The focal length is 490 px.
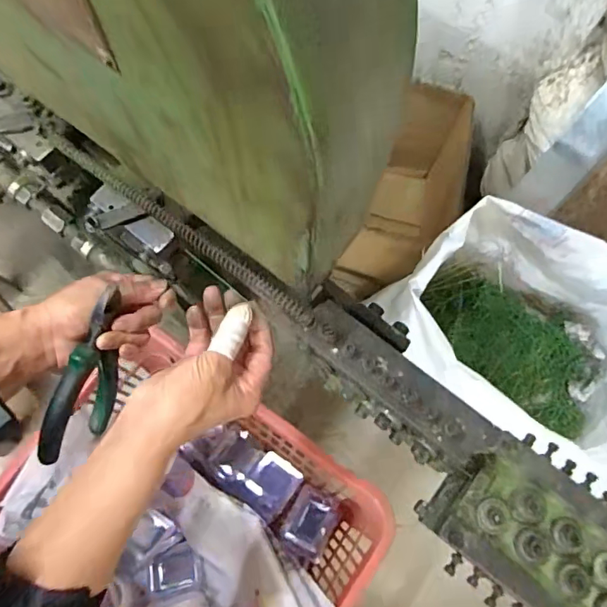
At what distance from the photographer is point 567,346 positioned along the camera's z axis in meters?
0.736

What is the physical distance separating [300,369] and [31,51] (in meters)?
0.880

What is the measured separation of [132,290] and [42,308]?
0.074 metres

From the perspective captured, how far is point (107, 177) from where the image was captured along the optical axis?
386mm

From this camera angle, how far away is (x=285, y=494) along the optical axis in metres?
0.777

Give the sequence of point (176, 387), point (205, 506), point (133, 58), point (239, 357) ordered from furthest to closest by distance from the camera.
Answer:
point (205, 506) → point (239, 357) → point (176, 387) → point (133, 58)

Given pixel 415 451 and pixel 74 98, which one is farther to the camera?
pixel 415 451

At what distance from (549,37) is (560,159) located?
227mm

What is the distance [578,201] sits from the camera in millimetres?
783

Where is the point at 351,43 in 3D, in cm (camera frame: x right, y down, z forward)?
(1.6, -8.5, 16.0)

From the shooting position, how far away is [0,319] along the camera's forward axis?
387 mm

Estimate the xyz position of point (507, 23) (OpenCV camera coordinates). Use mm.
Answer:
(343, -472, 827)

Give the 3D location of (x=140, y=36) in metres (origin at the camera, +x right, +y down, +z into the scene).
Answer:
(-0.062, -0.101, 0.186)

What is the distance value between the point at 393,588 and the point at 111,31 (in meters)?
1.185

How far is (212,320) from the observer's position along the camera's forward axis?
15.88 inches

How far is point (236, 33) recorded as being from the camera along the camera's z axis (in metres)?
0.146

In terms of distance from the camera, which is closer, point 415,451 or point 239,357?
point 415,451

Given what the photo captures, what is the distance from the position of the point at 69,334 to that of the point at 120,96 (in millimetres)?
228

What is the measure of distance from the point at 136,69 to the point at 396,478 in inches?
36.81

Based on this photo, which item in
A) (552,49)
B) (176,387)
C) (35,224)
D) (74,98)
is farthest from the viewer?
(35,224)

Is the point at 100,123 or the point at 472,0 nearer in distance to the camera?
the point at 100,123

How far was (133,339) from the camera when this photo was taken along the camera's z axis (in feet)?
1.430

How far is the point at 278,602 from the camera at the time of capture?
603 mm
